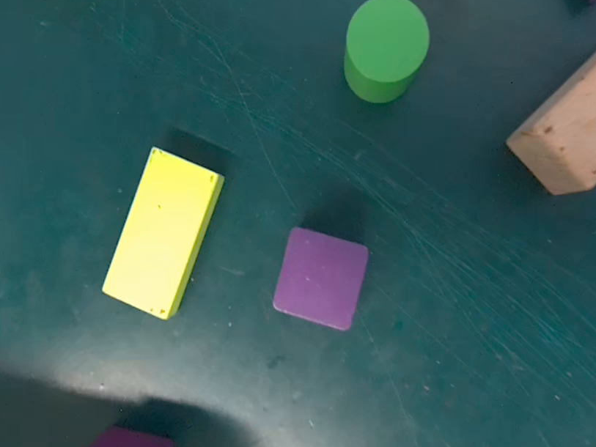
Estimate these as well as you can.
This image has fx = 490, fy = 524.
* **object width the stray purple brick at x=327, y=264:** 29 mm
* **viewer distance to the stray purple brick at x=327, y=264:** 180 mm
